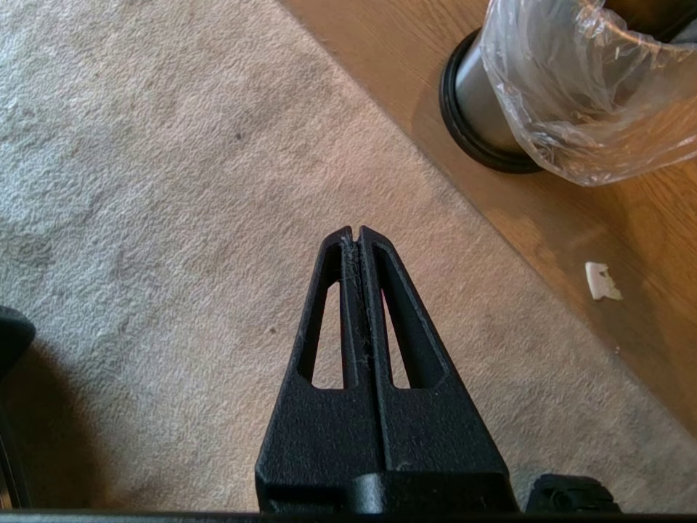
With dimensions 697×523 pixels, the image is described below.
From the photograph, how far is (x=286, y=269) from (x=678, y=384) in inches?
22.94

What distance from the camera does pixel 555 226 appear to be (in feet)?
2.351

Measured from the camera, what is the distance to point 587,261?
2.346ft

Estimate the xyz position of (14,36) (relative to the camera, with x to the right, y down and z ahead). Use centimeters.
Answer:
(-49.3, -33.2, 66.9)

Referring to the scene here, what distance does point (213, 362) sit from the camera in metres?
0.642

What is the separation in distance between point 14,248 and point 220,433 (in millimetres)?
388

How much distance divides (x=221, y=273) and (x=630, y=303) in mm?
588

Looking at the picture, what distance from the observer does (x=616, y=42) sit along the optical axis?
1.357ft

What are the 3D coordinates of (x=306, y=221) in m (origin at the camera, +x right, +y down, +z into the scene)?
(-0.063, -0.056, 0.678)

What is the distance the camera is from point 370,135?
0.704 m

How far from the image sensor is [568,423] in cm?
68.2

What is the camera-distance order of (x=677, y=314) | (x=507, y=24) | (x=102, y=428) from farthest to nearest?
(x=677, y=314), (x=102, y=428), (x=507, y=24)

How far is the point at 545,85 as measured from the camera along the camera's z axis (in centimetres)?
48.6

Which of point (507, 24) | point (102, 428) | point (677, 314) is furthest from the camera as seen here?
point (677, 314)

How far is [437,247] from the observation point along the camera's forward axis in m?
0.693

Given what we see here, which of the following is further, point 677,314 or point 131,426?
point 677,314

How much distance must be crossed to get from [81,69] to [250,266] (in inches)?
15.13

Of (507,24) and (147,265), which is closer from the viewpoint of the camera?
(507,24)

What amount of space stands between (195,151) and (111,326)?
0.896ft

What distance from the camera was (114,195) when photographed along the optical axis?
2.148 feet

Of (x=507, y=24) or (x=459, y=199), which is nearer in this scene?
(x=507, y=24)

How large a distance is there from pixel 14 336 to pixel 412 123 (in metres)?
0.610

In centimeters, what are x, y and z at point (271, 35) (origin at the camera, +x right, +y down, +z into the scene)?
(-11.8, -33.7, 70.8)
